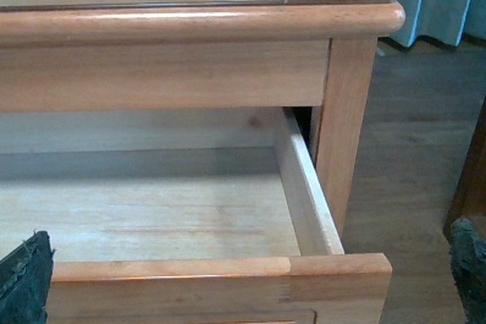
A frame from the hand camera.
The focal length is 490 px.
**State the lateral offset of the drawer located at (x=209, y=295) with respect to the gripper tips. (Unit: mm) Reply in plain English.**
My estimate is 5 mm to the left.

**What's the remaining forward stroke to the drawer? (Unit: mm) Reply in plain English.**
Roughly 106 mm ahead of the tips.

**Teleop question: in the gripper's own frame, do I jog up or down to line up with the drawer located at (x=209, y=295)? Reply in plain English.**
Move the gripper down.

